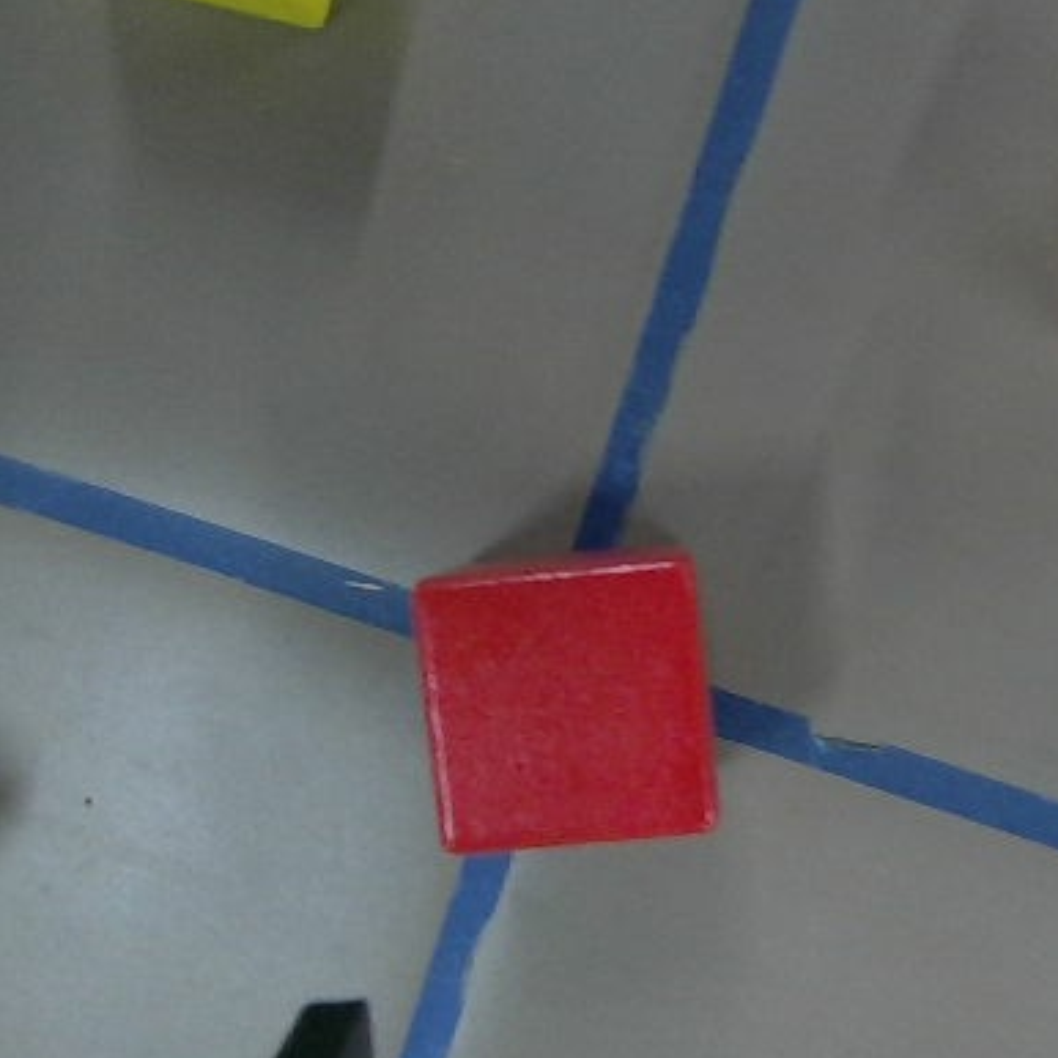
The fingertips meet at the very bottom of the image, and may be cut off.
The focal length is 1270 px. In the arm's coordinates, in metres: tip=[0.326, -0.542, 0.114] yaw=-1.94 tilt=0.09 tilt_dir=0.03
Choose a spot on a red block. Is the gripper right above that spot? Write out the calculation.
Red block: pixel (566, 700)
Going straight down, the gripper lands at: (735, 830)
Gap right in the image: about -0.030 m
Gap up in the image: about 0.033 m
Image right, in the arm's axes = (cos(yaw), sin(yaw)) = (cos(-1.94), sin(-1.94)) = (-0.361, -0.933)
Image up, in the arm's axes = (-sin(yaw), cos(yaw)) = (0.933, -0.361)
Move = gap right * image right + gap up * image up = -0.030 * (-0.361, -0.933) + 0.033 * (0.933, -0.361) = (0.042, 0.016) m
Goal = tip + move = (0.326, -0.542) + (0.042, 0.016) = (0.368, -0.526) m
Distance to move = sqrt(0.042^2 + 0.016^2) = 0.045 m
Lined up (within 0.02 m)? 0.045 >= 0.02, so no
